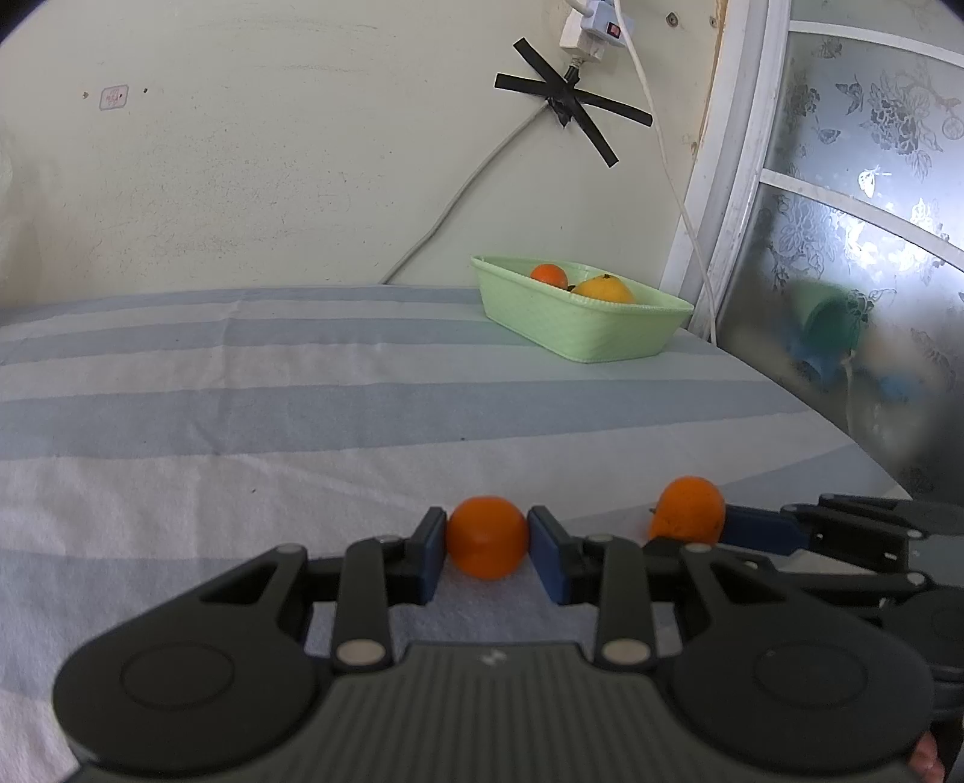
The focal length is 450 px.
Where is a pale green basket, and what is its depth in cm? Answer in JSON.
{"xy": [577, 327], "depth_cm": 32.7}
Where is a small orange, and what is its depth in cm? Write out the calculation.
Pixel: (487, 533)
Endpoints: (487, 496), (487, 579)
Size in pixels = 579 - 496 = 83 px
Actual size: about 2.7 cm
Depth = focal length * actual size / size in pixels = 450 * 2.7 / 83 = 14.6 cm
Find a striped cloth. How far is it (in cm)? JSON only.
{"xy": [175, 436], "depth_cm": 17.8}
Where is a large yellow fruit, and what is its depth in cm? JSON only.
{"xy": [610, 289], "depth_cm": 35.7}
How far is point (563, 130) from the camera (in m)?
0.459
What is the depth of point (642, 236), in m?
0.594
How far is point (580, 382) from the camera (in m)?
0.315
